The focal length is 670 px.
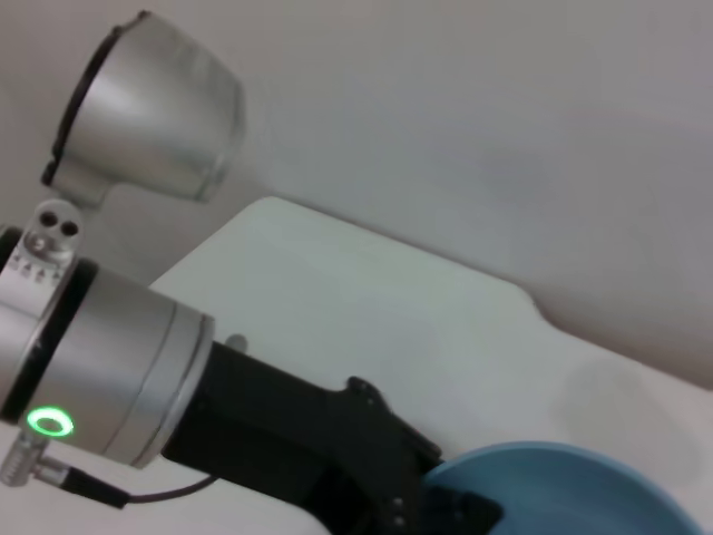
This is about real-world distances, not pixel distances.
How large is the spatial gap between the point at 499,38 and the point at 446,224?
18.3cm

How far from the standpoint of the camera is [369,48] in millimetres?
452

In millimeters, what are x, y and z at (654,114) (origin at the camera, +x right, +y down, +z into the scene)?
(148, -79, 346)

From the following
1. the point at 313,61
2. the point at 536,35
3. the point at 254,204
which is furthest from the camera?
the point at 254,204

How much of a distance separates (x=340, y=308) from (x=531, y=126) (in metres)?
0.258

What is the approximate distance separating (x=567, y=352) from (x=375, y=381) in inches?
5.64

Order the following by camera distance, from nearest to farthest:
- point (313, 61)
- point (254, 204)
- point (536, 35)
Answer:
point (536, 35), point (313, 61), point (254, 204)

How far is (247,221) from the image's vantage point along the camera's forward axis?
766 millimetres

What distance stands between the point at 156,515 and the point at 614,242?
374 mm

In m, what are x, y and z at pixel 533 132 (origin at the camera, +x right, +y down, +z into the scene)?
(0.101, -0.082, 0.404)

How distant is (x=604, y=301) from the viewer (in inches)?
18.37

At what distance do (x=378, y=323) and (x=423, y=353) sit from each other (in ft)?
0.193

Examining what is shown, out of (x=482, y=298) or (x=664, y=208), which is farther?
(x=482, y=298)

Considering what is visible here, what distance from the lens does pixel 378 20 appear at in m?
0.430

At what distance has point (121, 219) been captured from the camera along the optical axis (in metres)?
1.079

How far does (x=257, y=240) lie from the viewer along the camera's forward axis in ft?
2.390

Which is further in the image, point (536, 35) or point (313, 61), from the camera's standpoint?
point (313, 61)

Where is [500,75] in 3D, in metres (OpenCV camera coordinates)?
(0.079, -0.113, 0.394)

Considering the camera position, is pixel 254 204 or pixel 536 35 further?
pixel 254 204

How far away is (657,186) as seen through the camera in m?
0.373

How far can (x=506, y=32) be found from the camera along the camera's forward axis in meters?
0.373

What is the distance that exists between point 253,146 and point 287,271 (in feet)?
0.425

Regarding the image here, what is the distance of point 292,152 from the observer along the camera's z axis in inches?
24.72
